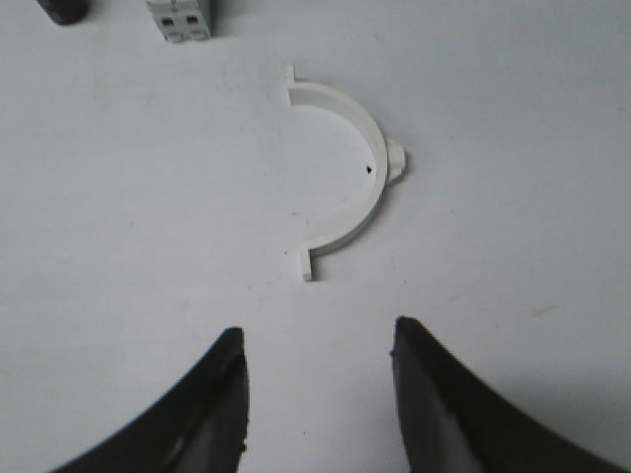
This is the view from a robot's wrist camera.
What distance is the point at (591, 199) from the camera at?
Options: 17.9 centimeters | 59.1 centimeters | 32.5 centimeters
32.5 centimeters
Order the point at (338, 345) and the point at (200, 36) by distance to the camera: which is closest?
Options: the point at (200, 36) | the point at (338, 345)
the point at (338, 345)
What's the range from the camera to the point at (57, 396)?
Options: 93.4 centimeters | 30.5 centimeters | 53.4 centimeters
30.5 centimeters
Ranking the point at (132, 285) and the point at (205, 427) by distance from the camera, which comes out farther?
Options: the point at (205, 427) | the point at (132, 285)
the point at (132, 285)
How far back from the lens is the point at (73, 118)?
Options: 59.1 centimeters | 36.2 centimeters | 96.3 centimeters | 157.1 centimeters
36.2 centimeters
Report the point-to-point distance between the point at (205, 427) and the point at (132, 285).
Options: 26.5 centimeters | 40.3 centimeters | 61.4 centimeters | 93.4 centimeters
26.5 centimeters
